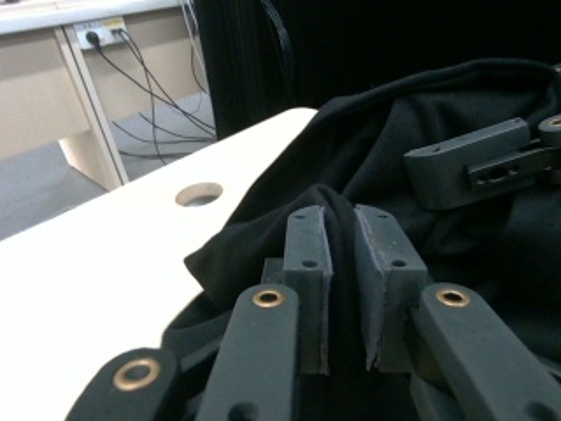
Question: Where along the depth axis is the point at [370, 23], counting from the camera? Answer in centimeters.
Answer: It's 106.8 centimeters away.

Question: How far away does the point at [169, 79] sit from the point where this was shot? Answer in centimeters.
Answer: It's 161.7 centimeters away.

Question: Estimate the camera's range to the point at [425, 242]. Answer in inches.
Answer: 4.8 inches.

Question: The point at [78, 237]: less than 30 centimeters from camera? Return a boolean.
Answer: false

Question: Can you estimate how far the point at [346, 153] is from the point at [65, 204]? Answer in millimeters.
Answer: Looks like 1874 millimeters.

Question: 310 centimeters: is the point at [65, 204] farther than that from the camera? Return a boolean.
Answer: false

